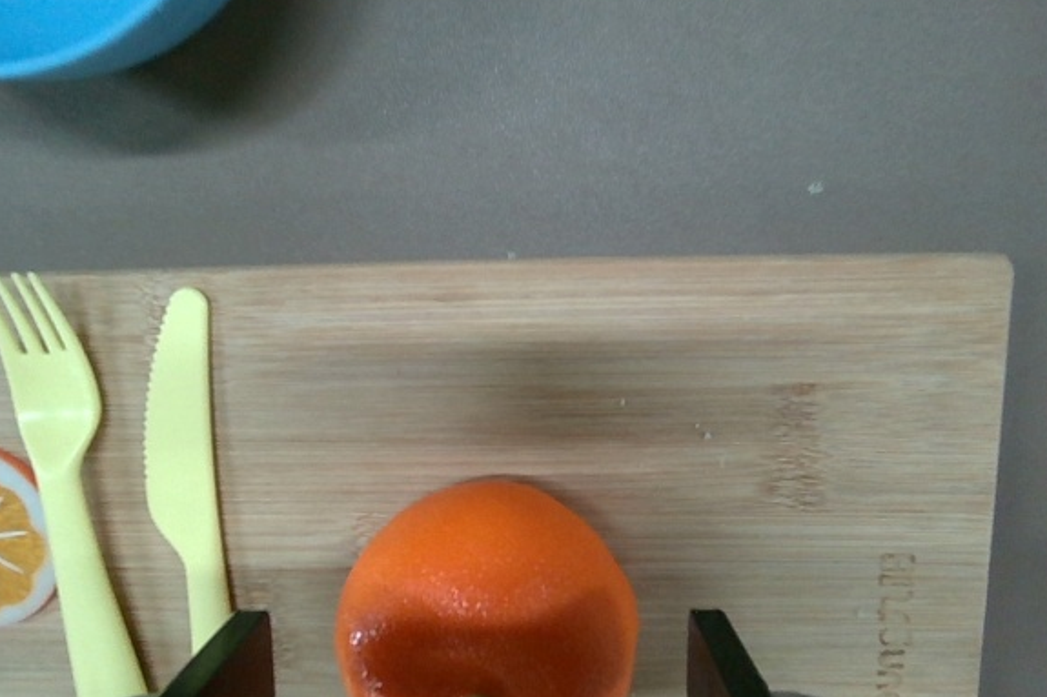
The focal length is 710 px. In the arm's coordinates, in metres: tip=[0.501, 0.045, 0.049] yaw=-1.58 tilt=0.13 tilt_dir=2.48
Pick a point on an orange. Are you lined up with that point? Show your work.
Orange: pixel (487, 632)
Spot straight below the gripper: (482, 625)
Error right in the image ≈ 0.002 m
Error up in the image ≈ 0.003 m
Image right, in the arm's axes = (cos(yaw), sin(yaw)) = (cos(-1.58), sin(-1.58)) = (-0.009, -1.000)
Image up, in the arm's axes = (-sin(yaw), cos(yaw)) = (1.000, -0.009)
Move = error right × image right + error up × image up = 0.002 × (-0.009, -1.000) + 0.003 × (1.000, -0.009) = (0.003, -0.002) m
Target = tip + move = (0.501, 0.045) + (0.003, -0.002) = (0.504, 0.043) m
Length of the move = √(0.003² + (-0.002)²) = 0.004 m
Lined up (within 0.02 m)? 0.004 < 0.02, so yes
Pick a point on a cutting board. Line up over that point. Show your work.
Cutting board: pixel (769, 428)
Spot straight below the gripper: (482, 625)
Error right in the image ≈ 0.076 m
Error up in the image ≈ 0.035 m
Image right, in the arm's axes = (cos(yaw), sin(yaw)) = (cos(-1.58), sin(-1.58)) = (-0.009, -1.000)
Image up, in the arm's axes = (-sin(yaw), cos(yaw)) = (1.000, -0.009)
Move = error right × image right + error up × image up = 0.076 × (-0.009, -1.000) + 0.035 × (1.000, -0.009) = (0.034, -0.076) m
Target = tip + move = (0.501, 0.045) + (0.034, -0.076) = (0.535, -0.031) m
Length of the move = √(0.034² + (-0.076)²) = 0.083 m
Lined up to begin with (within 0.02 m)? 0.083 ≥ 0.02, so no
